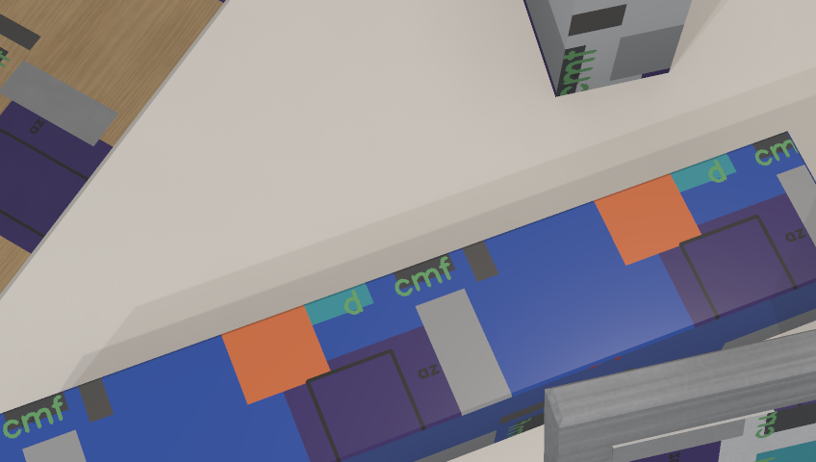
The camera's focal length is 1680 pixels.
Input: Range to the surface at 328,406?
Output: roughly 424 millimeters
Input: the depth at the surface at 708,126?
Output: roughly 504 millimeters
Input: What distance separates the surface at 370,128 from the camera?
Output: roughly 501 millimeters
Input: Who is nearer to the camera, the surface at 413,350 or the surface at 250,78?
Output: the surface at 413,350
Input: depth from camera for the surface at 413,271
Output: roughly 440 millimeters
